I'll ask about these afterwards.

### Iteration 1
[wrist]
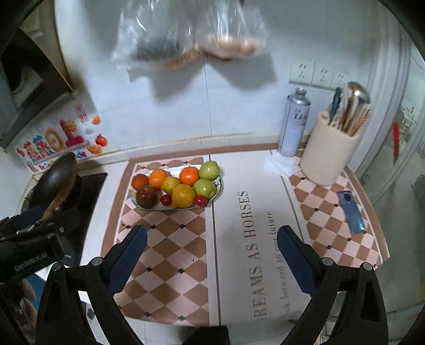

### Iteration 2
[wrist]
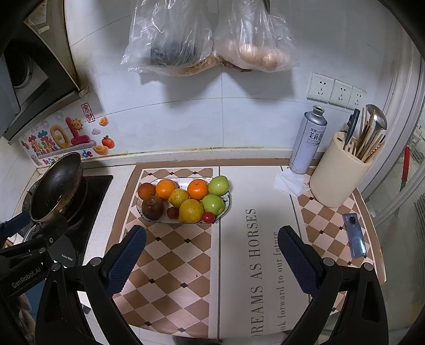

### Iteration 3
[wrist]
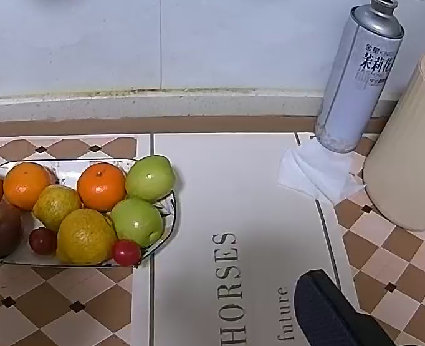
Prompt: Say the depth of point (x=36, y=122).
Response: Roughly 56.4 cm

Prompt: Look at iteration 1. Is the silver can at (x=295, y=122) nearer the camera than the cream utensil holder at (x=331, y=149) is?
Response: No

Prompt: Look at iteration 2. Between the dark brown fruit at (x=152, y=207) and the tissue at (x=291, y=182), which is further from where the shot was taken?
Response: The tissue

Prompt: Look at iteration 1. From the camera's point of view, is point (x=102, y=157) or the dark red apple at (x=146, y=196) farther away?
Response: Point (x=102, y=157)

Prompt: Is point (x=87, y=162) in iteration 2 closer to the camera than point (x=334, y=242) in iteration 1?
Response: No

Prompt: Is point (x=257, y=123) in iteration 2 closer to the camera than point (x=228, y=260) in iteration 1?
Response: No

